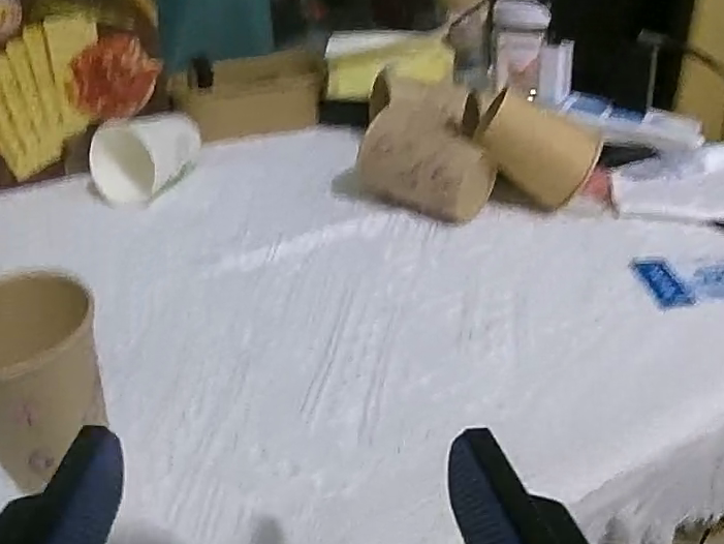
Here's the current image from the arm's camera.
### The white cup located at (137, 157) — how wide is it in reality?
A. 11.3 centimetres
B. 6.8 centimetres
B

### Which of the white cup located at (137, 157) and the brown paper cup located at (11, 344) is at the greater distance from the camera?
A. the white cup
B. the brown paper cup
A

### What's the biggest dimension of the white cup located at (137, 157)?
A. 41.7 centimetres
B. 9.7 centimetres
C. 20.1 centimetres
B

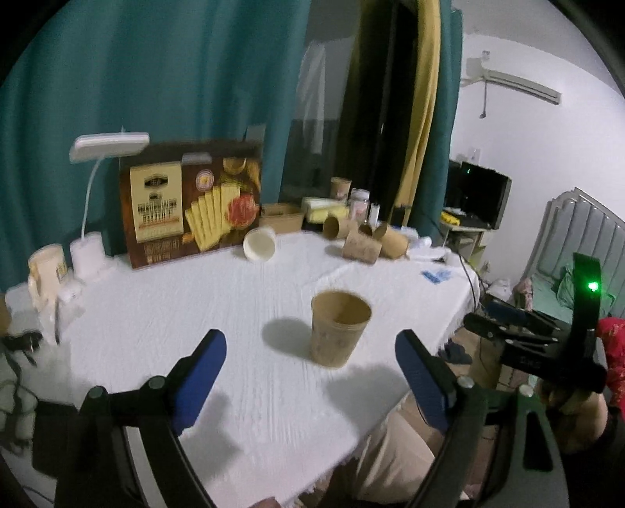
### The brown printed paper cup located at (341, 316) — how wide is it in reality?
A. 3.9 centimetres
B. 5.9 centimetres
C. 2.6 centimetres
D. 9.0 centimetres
B

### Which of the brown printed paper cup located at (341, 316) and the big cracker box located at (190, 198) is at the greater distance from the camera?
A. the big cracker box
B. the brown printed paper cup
A

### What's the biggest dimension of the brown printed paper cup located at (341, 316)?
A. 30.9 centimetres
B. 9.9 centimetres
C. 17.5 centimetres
B

